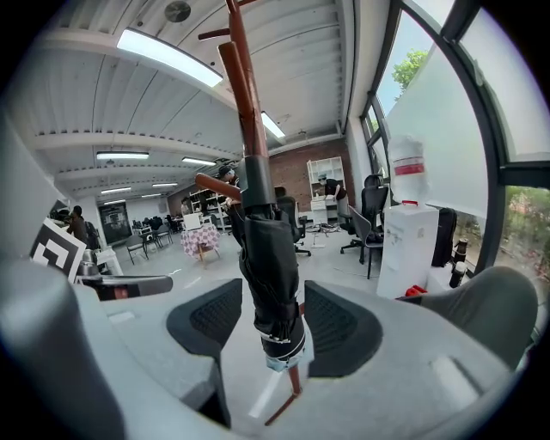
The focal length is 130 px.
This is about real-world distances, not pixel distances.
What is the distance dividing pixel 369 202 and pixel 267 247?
1.77 metres

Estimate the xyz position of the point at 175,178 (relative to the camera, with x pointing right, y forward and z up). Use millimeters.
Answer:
(-4480, 5091, 1806)

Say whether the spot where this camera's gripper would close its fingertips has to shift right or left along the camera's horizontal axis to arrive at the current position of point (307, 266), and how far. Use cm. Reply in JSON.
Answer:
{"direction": "right", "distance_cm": 50.0}

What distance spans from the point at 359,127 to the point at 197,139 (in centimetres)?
394.3

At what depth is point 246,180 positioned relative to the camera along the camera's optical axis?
11.8cm

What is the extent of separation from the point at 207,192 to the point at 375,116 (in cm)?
577.3

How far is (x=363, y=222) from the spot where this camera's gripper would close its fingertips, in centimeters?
135.1

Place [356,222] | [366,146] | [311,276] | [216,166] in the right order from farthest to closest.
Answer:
[216,166], [366,146], [311,276], [356,222]

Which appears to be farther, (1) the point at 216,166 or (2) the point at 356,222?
(1) the point at 216,166

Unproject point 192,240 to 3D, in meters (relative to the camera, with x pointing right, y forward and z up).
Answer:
(-1.310, 1.911, -0.375)

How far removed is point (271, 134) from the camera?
3.09 metres

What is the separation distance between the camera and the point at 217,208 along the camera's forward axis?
16.671ft

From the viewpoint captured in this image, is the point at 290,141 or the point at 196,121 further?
the point at 290,141

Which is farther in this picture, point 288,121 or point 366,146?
point 288,121

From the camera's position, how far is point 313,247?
7.536 feet

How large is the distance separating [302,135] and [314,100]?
157.6 cm

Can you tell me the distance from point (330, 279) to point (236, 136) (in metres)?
3.83

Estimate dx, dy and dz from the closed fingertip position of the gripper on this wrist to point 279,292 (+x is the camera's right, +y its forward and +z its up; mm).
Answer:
(14, 3, -17)

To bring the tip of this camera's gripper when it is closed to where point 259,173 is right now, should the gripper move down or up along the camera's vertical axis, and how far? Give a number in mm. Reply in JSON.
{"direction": "up", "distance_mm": 94}

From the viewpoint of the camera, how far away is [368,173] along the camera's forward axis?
241.7cm

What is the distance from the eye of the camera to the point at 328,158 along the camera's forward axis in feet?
11.39

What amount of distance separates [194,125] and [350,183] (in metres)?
4.26

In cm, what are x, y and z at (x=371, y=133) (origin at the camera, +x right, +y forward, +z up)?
(211.2, 208.4, 178.2)

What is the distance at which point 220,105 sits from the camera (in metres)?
1.83

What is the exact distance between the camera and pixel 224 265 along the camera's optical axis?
2.14 meters

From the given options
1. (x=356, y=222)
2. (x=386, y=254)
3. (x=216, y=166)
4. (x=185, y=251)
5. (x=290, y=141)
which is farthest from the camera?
(x=216, y=166)

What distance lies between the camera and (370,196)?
1365 millimetres
